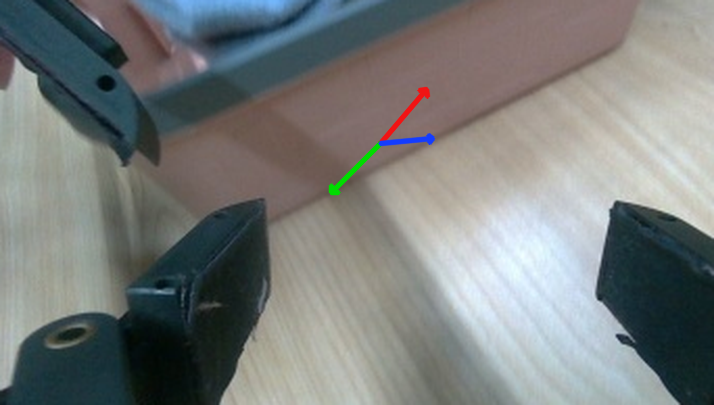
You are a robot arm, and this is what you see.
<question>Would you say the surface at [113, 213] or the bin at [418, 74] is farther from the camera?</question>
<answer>The surface at [113, 213] is farther.</answer>
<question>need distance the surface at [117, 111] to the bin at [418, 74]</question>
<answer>About 4.8 inches apart.</answer>
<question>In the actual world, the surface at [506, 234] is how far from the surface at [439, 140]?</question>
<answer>Somewhere around 2.4 inches.</answer>
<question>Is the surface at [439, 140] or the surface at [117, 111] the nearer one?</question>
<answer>The closer one is the surface at [117, 111].</answer>
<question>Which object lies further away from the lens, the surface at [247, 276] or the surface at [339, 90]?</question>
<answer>The surface at [339, 90] is further away.</answer>
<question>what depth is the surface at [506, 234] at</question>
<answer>7.3 inches or so.</answer>
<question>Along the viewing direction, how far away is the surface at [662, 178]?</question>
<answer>It's roughly 7.2 inches from the lens.</answer>
